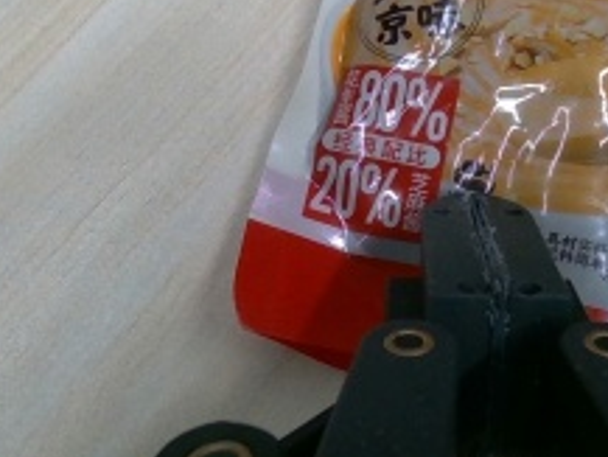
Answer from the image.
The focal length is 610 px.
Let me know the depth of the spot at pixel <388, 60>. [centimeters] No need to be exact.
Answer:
11 cm
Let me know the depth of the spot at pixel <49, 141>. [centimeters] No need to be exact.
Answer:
12 cm
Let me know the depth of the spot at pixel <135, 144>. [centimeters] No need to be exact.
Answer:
12 cm
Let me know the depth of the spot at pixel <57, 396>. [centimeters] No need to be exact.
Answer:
11 cm
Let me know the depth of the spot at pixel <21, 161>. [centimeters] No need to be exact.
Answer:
12 cm
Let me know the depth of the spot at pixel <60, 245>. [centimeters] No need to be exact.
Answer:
12 cm
